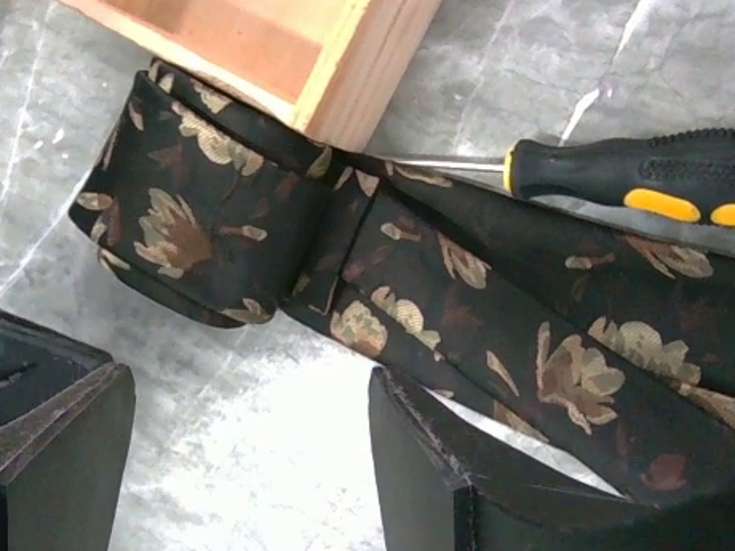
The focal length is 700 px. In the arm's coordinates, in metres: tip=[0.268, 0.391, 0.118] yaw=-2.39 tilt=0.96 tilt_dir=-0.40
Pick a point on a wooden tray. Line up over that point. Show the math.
Wooden tray: at (280, 0)
Where the gripper would land: (400, 344)
Gap right in the picture: about -0.048 m
Gap up in the picture: about 0.123 m
Picture right, in the arm's axes = (cos(yaw), sin(yaw)) = (cos(-2.39), sin(-2.39)) = (-0.731, -0.683)
Picture up, in the arm's axes = (-sin(yaw), cos(yaw)) = (0.683, -0.731)
Move = gap right * picture right + gap up * picture up = -0.048 * (-0.731, -0.683) + 0.123 * (0.683, -0.731) = (0.119, -0.057) m
New position = tip + move = (0.268, 0.391) + (0.119, -0.057) = (0.387, 0.334) m
Distance to move = sqrt(0.119^2 + (-0.057)^2) = 0.132 m
Already lined up (within 0.02 m)? 0.132 >= 0.02, so no
